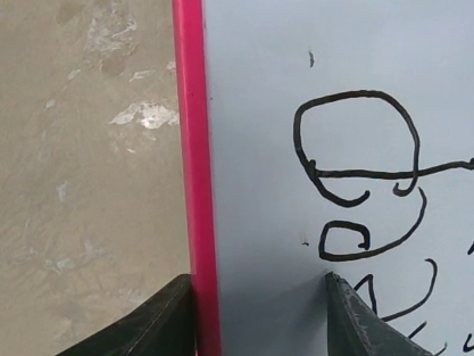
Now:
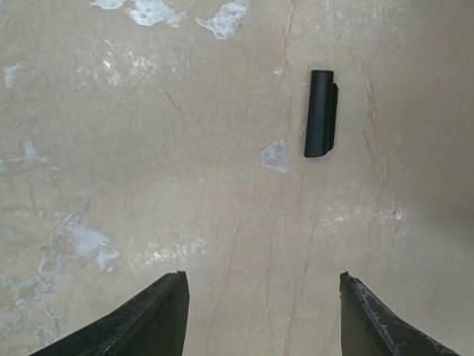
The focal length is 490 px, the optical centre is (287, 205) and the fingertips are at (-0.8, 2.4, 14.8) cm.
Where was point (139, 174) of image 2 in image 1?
[176, 245]
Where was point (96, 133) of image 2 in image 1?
[136, 221]
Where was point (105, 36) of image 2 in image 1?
[126, 145]
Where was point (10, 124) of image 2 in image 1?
[70, 229]
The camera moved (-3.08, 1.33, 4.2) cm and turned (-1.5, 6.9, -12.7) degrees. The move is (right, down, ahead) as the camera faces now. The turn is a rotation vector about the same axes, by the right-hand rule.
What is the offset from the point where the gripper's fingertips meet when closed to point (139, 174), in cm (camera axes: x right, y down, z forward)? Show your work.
In image 1: (176, 245)
Lens distortion: small
With the camera's turn undone = (176, 245) rotated by (1.5, -6.9, 12.7) degrees = (108, 200)
Disparity in x = 108 − 139 = -31 px
Pixels from centre = 108 − 287 = -179 px
Depth = (focal length × move right − pixels from centre × move ahead) / disparity = (490 × (-3.08) − (-179) × 4.2) / (-31) = (-1509.2 − (-751.8)) / (-31) = -757.4 / (-31) = 24.4 cm
Right of the camera = (x − centre x) × depth / focal length = (139 − 287) × 24.4 / 490 = -7.4 cm
Down from the camera = (y − centre y) × depth / focal length = (174 − 205) × 24.4 / 490 = -1.5 cm
Offset = (right, down, depth) − fingertips = (-7.4, -1.5, 24.4) − (-0.8, 2.4, 14.8) = (-6.6, -3.9, 9.6) cm
Would closing now pinch that exact spot? no
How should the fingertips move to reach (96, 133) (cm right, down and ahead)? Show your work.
In image 1: (136, 221)
Lens distortion: small
With the camera's turn undone = (136, 221) rotated by (1.5, -6.9, 12.7) degrees = (71, 167)
Disparity in y = 167 − 133 = 34 px
Pixels from centre = 167 − 205 = -38 px
Depth = (focal length × move down − pixels from centre × move ahead) / disparity = (490 × 1.33 − (-38) × 4.2) / 34 = (651.7 − (-159.6)) / 34 = 811.3 / 34 = 23.9 cm
Right of the camera = (x − centre x) × depth / focal length = (96 − 287) × 23.9 / 490 = -9.3 cm
Down from the camera = (y − centre y) × depth / focal length = (133 − 205) × 23.9 / 490 = -3.5 cm
Offset = (right, down, depth) − fingertips = (-9.3, -3.5, 23.9) − (-0.8, 2.4, 14.8) = (-8.5, -5.9, 9.1) cm
Would closing now pinch that exact spot? no
